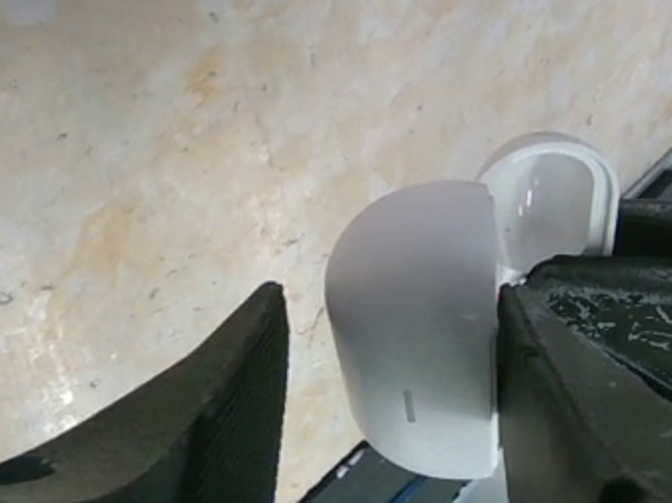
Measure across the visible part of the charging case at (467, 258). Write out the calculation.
True size ≈ 5.7 cm
Edge pixels: (369, 442), (533, 135)
Apparent size = √((533 − 369)² + (442 − 135)²) = 348 px
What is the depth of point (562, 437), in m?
0.093
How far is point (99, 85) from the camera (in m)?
0.198
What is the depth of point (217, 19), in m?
0.218
